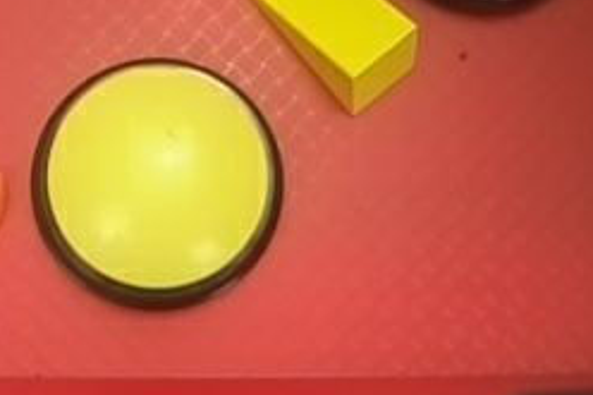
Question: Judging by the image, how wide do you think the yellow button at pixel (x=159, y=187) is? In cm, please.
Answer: 7.9 cm

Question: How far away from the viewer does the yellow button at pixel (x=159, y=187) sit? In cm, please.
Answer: 24.7 cm

